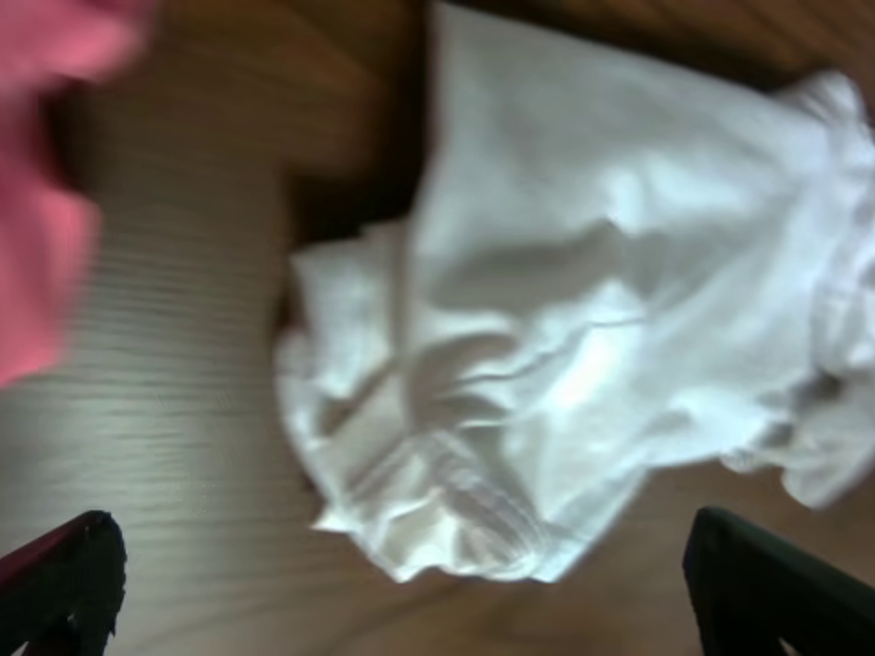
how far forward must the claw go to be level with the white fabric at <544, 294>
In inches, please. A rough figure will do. Around 3 inches to go.
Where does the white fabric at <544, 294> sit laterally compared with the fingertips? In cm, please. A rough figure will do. Probably 4 centimeters to the right.
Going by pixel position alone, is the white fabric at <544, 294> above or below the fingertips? The white fabric at <544, 294> appears above the fingertips in the photo.
